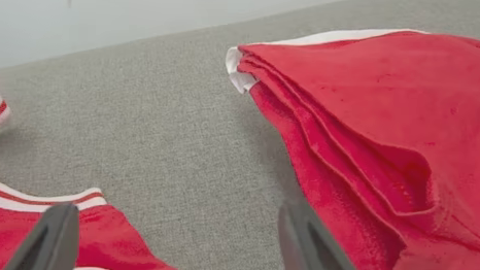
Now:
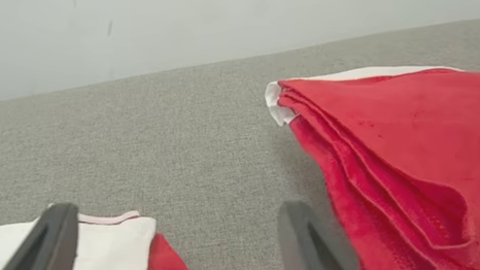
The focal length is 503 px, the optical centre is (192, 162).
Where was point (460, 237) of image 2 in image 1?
[424, 203]
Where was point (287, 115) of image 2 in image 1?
[248, 82]
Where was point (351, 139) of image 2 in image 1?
[313, 104]
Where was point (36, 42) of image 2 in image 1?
out of view
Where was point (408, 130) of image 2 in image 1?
[372, 94]
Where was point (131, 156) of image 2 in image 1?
[89, 129]
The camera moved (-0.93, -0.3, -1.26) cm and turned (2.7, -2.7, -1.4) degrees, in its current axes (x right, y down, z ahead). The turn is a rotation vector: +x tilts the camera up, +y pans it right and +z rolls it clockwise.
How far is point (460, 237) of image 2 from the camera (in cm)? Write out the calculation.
Same point in image 1: (424, 203)
Lens distortion: small
Without the rotation = (424, 203) rotated by (-2.7, 2.7, 1.4) degrees = (453, 234)
Disparity in x = 453 - 460 = -7 px, too small to triangulate
Estimated depth ≈ 18.4 cm
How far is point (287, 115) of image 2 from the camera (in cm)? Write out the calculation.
Same point in image 1: (248, 82)
Lens distortion: small
Without the rotation = (248, 82) rotated by (-2.7, 2.7, 1.4) degrees = (273, 107)
Disparity in x = 273 - 287 = -14 px
Pixels from centre = 273 - 192 = 81 px
Depth = (focal length · move right - pixels from centre · move ahead) / disparity = (503 · (-0.93) - 81 · (-1.26)) / (-14) = (-467.79 - (-102.06)) / (-14) = -365.73 / (-14) = 26.1 cm
